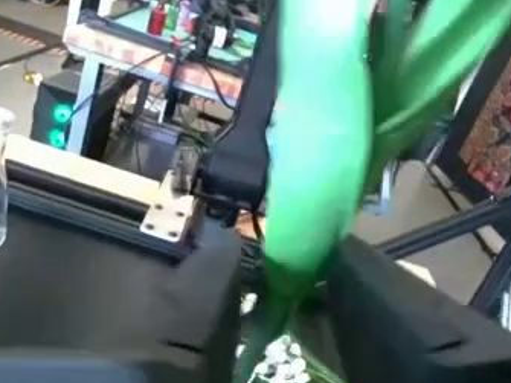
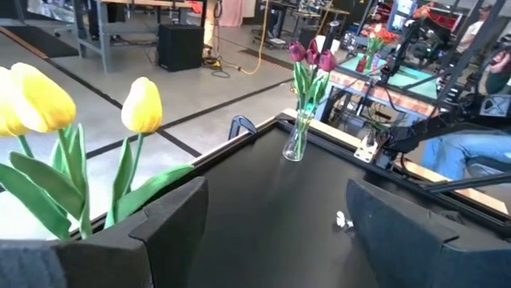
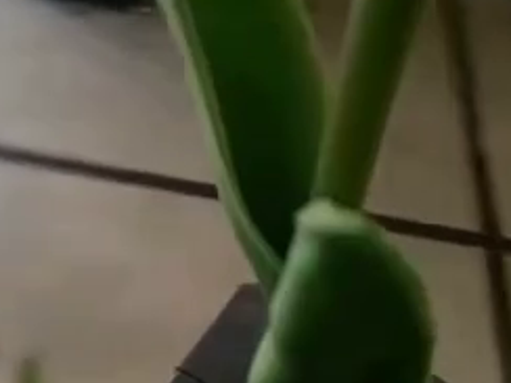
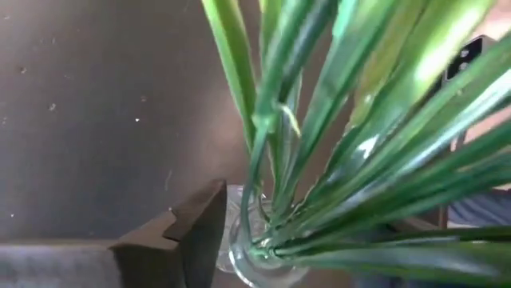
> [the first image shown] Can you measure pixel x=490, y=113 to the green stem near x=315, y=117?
373.0 centimeters
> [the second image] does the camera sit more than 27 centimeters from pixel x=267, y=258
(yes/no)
Yes
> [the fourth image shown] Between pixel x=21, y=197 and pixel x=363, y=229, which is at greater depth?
Pixel x=21, y=197
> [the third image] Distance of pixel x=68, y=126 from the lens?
225.9 centimeters
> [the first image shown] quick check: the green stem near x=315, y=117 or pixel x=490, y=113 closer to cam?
The green stem near x=315, y=117
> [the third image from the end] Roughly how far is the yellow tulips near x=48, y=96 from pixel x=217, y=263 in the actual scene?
35.7 centimeters
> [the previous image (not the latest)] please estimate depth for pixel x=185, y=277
181.2 centimeters
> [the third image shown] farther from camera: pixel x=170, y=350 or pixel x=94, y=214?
Pixel x=94, y=214
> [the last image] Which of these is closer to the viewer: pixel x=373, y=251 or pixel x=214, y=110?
Pixel x=373, y=251
